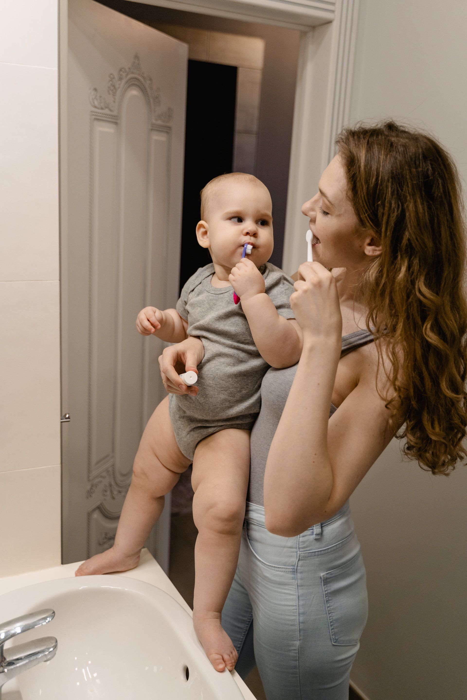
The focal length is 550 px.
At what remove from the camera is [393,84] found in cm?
158

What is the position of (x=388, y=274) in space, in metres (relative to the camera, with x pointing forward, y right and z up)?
(0.93, 0.26, 0.13)

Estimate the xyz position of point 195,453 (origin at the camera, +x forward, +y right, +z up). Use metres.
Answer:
(1.17, -0.08, -0.22)

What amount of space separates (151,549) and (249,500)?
4.14 ft

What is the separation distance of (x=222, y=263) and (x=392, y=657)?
4.74 ft

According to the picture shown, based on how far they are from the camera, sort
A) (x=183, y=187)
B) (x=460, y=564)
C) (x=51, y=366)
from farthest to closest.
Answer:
(x=183, y=187), (x=460, y=564), (x=51, y=366)

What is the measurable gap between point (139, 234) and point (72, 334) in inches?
18.1

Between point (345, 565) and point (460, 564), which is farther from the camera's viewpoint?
point (460, 564)

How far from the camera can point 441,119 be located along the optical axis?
4.76ft

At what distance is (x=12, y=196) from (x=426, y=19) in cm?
116

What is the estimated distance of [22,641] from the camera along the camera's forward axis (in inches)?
44.3

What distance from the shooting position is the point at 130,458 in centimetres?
210

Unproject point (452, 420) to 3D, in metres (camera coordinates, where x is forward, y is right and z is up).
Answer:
(0.98, 0.39, -0.13)

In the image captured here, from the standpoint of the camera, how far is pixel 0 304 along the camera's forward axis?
1.18 meters

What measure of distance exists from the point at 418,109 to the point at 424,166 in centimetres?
70

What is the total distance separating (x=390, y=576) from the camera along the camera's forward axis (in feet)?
5.78

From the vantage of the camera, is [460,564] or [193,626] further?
[460,564]

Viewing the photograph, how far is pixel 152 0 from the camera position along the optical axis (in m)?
1.46

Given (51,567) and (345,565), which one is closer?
(345,565)

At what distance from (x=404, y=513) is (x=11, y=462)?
3.74 feet

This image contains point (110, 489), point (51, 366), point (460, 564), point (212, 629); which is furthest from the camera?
point (110, 489)

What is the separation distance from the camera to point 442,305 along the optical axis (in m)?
0.93

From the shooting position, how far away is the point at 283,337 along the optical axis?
3.24 ft
